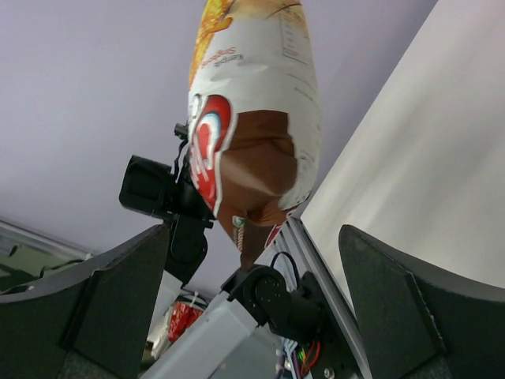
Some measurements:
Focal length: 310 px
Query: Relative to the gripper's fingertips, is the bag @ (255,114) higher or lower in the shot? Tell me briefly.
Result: In the shot, the bag @ (255,114) appears higher than the gripper's fingertips.
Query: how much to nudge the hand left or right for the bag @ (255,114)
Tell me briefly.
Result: Close to 2 millimeters to the right.
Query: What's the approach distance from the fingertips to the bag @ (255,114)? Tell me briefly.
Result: The bag @ (255,114) is 73 millimeters ahead.
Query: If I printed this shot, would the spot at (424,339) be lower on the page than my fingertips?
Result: Yes.
